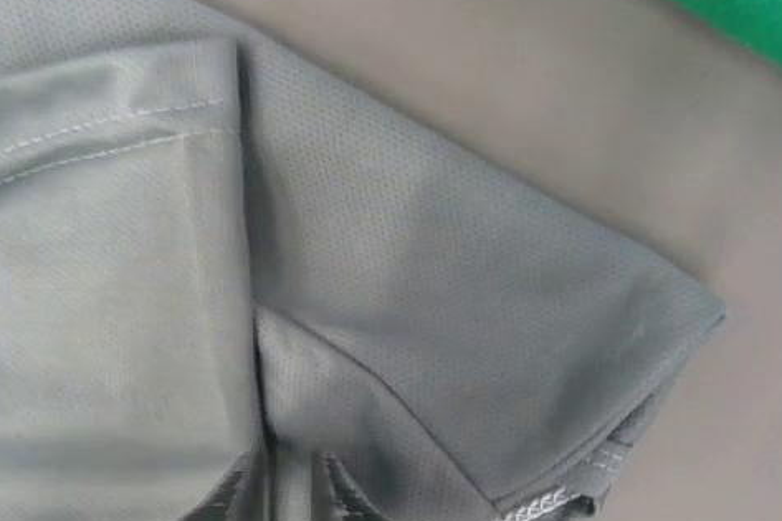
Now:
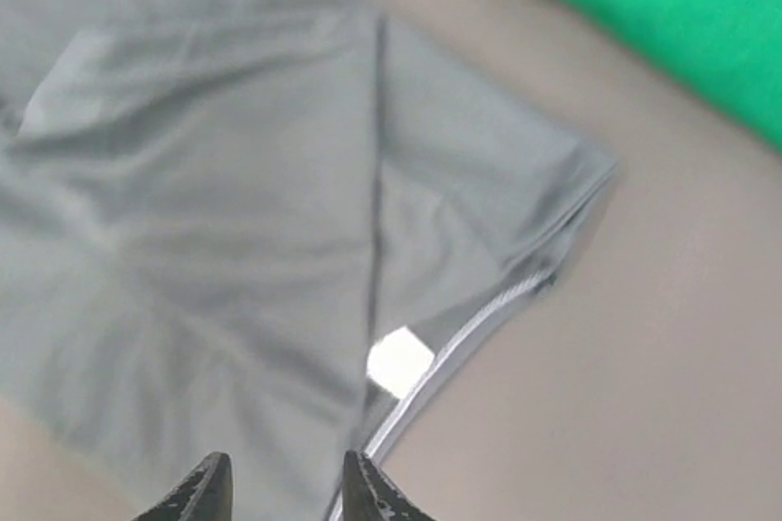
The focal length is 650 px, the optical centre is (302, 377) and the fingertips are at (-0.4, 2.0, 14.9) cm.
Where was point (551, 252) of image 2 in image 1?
[587, 479]
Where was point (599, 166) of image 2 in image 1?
[686, 322]
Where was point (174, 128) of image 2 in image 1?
out of view
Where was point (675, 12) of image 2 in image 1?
out of view
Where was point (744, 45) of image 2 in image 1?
out of view
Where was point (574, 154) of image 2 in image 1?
[631, 291]
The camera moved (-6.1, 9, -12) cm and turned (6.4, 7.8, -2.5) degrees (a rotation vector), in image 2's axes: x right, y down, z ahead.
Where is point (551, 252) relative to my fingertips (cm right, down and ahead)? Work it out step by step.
In image 1: (587, 479)
Lens distortion: small
With the camera's turn undone = (587, 479) rotated by (-6.4, -7.8, 2.5) degrees = (486, 559)
Disparity in y = 559 - 252 = 307 px
Pixels from centre = 559 - 377 = 182 px
Depth = (focal length · move down - pixels from centre · move ahead) / disparity = (650 · 9 - 182 · (-12)) / 307 = (5850 - (-2184)) / 307 = 8034 / 307 = 26.2 cm
Right of the camera = (x - centre x) · depth / focal length = (551 - 302) · 26.2 / 650 = 10.0 cm
Down from the camera = (y - centre y) · depth / focal length = (252 - 377) · 26.2 / 650 = -5.0 cm
From the fingertips = (right, down, depth) - fingertips = (10.0, -5.0, 26.2) - (-0.4, 2.0, 14.9) = (10.4, -7.0, 11.3) cm
If I closed now, would that point be between the fingertips? no
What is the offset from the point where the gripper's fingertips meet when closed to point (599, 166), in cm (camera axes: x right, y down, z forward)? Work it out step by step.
In image 1: (686, 322)
Lens distortion: small
With the camera's turn undone = (686, 322) rotated by (-6.4, -7.8, 2.5) degrees = (575, 410)
Disparity in y = 410 - 166 = 244 px
Pixels from centre = 410 - 377 = 33 px
Depth = (focal length · move down - pixels from centre · move ahead) / disparity = (650 · 9 - 33 · (-12)) / 244 = (5850 - (-396)) / 244 = 6246 / 244 = 25.6 cm
Right of the camera = (x - centre x) · depth / focal length = (599 - 302) · 25.6 / 650 = 11.7 cm
Down from the camera = (y - centre y) · depth / focal length = (166 - 377) · 25.6 / 650 = -8.3 cm
From the fingertips = (right, down, depth) - fingertips = (11.7, -8.3, 25.6) - (-0.4, 2.0, 14.9) = (12.1, -10.3, 10.7) cm
If I closed now, would that point be between the fingertips? no
